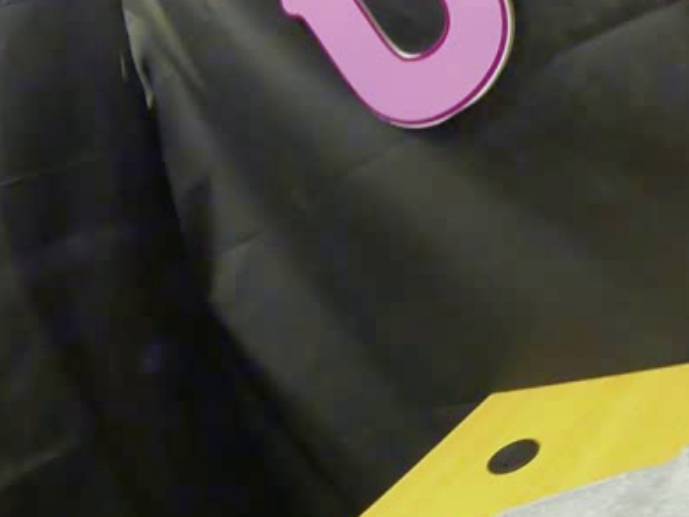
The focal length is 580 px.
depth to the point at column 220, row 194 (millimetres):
894
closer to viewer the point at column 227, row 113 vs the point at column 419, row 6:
point at column 419, row 6
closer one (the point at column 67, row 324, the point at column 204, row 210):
point at column 67, row 324
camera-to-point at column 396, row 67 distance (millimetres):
578
